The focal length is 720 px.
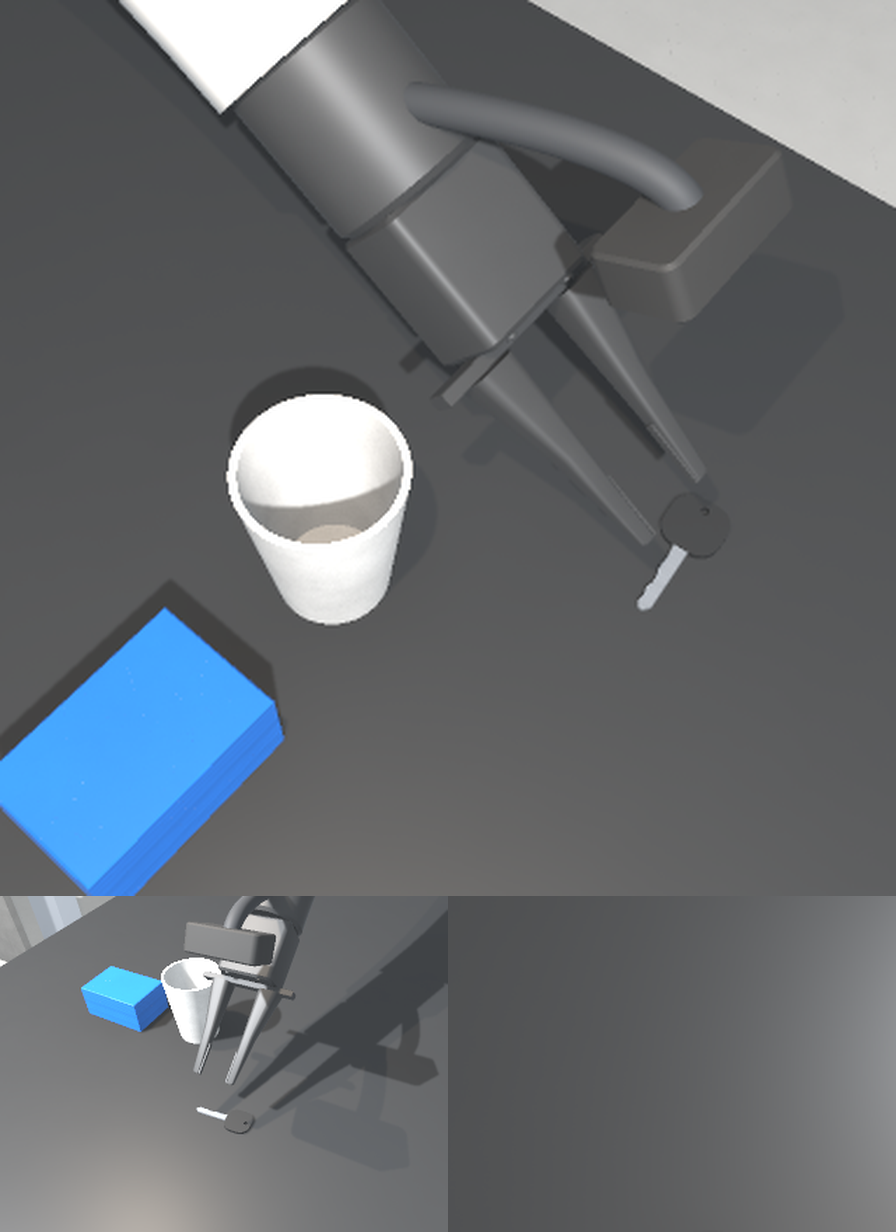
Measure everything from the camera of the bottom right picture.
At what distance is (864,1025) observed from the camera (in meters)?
0.188

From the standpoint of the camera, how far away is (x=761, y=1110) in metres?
0.181

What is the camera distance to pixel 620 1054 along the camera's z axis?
0.191 meters

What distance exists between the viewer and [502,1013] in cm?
20.0

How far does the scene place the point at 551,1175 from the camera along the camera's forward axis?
17.9cm
